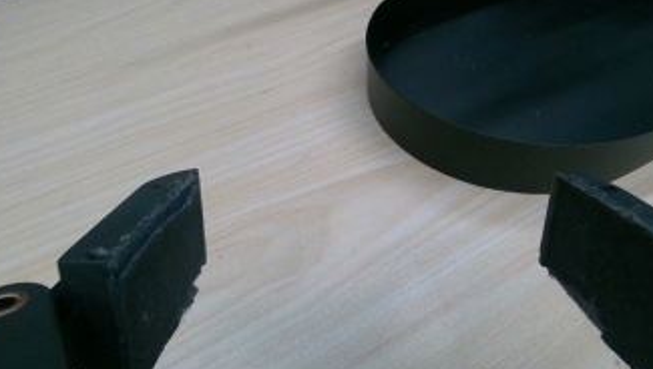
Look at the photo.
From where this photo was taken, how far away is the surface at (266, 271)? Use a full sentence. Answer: From where the picture was taken, the surface at (266, 271) is about 18.2cm away.
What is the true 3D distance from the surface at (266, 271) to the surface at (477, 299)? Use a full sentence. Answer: The 3D distance between the surface at (266, 271) and the surface at (477, 299) comes to 8.4cm.
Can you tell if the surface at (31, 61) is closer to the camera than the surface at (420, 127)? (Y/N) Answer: N
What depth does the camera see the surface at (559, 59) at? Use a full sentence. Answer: Looking through the camera, the surface at (559, 59) is about 24.5cm away.
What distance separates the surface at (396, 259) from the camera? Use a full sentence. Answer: In camera coordinates, the surface at (396, 259) has a depth of 17.9cm.
